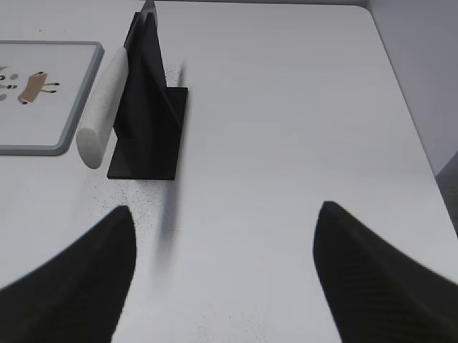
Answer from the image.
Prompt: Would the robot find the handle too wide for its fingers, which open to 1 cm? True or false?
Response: True.

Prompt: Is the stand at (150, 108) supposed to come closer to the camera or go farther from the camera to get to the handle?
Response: Closer.

